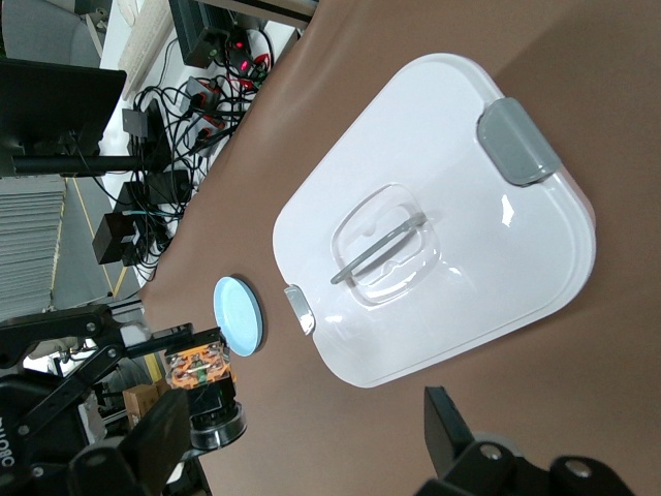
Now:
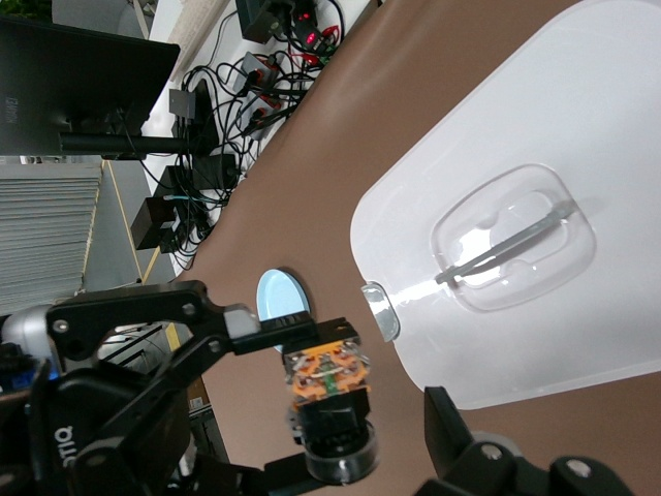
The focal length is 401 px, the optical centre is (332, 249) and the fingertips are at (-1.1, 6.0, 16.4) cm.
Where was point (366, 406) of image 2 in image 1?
[232, 391]
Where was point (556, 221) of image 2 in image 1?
[411, 229]
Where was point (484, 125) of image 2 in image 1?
[362, 152]
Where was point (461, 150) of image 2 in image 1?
[347, 171]
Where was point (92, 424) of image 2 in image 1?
[18, 414]
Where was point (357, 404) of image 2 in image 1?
[225, 390]
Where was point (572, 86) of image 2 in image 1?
[416, 123]
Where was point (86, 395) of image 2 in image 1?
[13, 394]
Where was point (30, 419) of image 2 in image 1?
out of view
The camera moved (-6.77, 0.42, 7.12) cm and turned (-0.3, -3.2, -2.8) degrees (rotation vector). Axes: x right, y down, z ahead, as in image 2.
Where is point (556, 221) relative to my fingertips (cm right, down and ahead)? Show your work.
In image 1: (411, 229)
Lens distortion: small
Corrected for the turn = (411, 229) rotated by (0.3, 3.2, 2.8) degrees = (436, 231)
Disparity in x = 436 - 556 = -120 px
Pixels from centre = 436 - 332 = 104 px
Depth = (focal length * move right - pixels from centre * move ahead) / disparity = (401 * (-6.77) - 104 * 7.12) / (-120) = (-2714.77 - 740.48) / (-120) = -3455.25 / (-120) = 28.8 cm
Right of the camera = (x - centre x) * depth / focal length = (556 - 332) * 28.8 / 401 = 16.1 cm
Down from the camera = (y - centre y) * depth / focal length = (221 - 249) * 28.8 / 401 = -2.0 cm
From the fingertips = (right, down, depth) - fingertips = (16.1, -2.0, 28.8) - (-1.1, 6.0, 16.4) = (17.2, -8.0, 12.4) cm
Between the fingers? no
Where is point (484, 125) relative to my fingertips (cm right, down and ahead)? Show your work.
In image 1: (362, 152)
Lens distortion: small
Corrected for the turn = (362, 152) rotated by (0.3, 3.2, 2.8) degrees = (389, 151)
Disparity in x = 389 - 484 = -95 px
Pixels from centre = 389 - 332 = 57 px
Depth = (focal length * move right - pixels from centre * move ahead) / disparity = (401 * (-6.77) - 57 * 7.12) / (-95) = (-2714.77 - 405.84) / (-95) = -3120.61 / (-95) = 32.8 cm
Right of the camera = (x - centre x) * depth / focal length = (484 - 332) * 32.8 / 401 = 12.4 cm
Down from the camera = (y - centre y) * depth / focal length = (125 - 249) * 32.8 / 401 = -10.1 cm
From the fingertips = (right, down, depth) - fingertips = (12.4, -10.1, 32.8) - (-1.1, 6.0, 16.4) = (13.5, -16.1, 16.4) cm
Between the fingers? no
